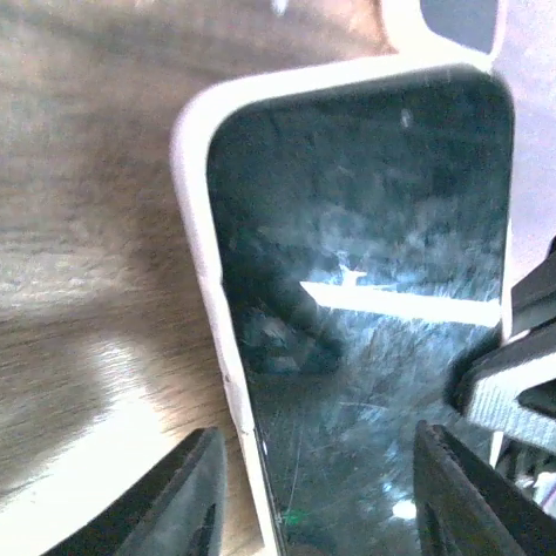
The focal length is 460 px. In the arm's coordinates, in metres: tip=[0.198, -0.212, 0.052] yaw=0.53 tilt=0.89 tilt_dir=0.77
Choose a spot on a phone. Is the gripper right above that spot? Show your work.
Phone: pixel (344, 187)
Going straight down, the gripper lands at: (279, 433)
Gap right in the image: about 0.009 m
Gap up in the image: about 0.054 m
Image right, in the arm's axes = (cos(yaw), sin(yaw)) = (cos(0.53), sin(0.53)) = (0.863, 0.506)
Image up, in the arm's axes = (-sin(yaw), cos(yaw)) = (-0.506, 0.863)
Move = gap right * image right + gap up * image up = 0.009 * (0.863, 0.506) + 0.054 * (-0.506, 0.863) = (-0.020, 0.051) m
Target = tip + move = (0.198, -0.212) + (-0.020, 0.051) = (0.178, -0.161) m
Length of the move = sqrt((-0.020)^2 + 0.051^2) = 0.055 m
Lined up (within 0.02 m)? 0.055 >= 0.02, so no
